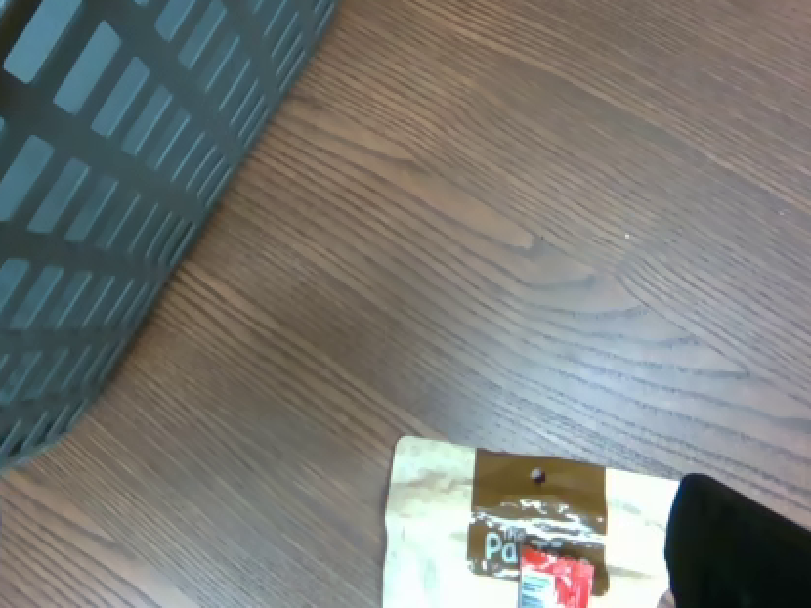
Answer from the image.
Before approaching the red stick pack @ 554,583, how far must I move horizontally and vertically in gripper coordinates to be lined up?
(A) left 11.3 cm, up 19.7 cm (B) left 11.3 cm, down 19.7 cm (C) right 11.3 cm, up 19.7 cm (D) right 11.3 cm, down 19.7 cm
(D) right 11.3 cm, down 19.7 cm
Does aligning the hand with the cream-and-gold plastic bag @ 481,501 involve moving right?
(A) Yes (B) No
(A) Yes
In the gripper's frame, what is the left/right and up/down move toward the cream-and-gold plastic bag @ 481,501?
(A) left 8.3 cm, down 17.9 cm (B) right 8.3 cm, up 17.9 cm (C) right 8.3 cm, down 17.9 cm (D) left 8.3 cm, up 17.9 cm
(C) right 8.3 cm, down 17.9 cm
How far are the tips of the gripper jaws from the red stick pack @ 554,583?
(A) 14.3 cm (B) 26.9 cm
(B) 26.9 cm
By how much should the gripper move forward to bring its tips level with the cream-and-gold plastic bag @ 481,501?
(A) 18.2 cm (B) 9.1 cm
(A) 18.2 cm
